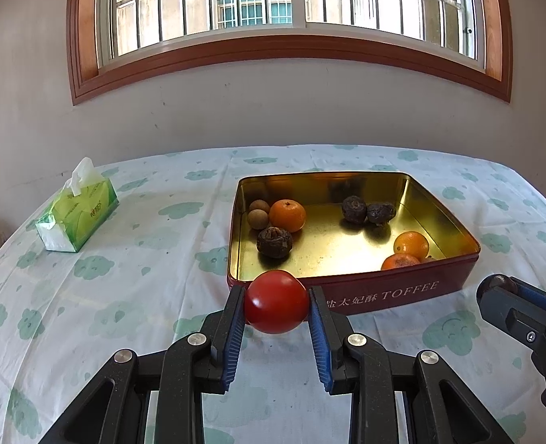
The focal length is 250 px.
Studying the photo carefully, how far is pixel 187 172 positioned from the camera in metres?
0.472

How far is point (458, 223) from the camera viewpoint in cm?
21.3

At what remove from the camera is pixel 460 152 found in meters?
0.652

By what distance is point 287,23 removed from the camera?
585mm

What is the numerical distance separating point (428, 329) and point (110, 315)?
0.984 ft

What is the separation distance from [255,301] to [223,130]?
0.650 metres

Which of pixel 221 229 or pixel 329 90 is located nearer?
pixel 221 229

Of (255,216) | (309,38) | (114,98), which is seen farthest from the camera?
(114,98)

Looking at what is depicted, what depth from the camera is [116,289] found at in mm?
224

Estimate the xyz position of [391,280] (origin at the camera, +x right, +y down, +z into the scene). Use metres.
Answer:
(0.092, 0.045, 0.173)

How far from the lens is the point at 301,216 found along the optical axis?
28.6 centimetres

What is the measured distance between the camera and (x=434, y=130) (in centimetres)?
62.5

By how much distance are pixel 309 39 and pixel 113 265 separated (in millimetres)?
657

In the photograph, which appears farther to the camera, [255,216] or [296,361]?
[255,216]

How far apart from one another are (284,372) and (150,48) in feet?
3.116

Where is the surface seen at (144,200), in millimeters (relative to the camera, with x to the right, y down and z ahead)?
(-223, -39, 390)

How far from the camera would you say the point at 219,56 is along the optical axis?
1.788 ft

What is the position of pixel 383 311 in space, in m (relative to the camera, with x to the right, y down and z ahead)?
(0.098, 0.079, 0.194)

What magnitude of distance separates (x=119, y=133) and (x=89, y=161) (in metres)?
0.460

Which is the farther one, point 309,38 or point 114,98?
point 114,98

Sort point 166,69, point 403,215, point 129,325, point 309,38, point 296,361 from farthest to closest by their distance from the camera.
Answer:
point 166,69, point 309,38, point 403,215, point 129,325, point 296,361

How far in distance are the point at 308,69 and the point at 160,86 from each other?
42.4 centimetres

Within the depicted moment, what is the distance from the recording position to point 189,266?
0.832 feet
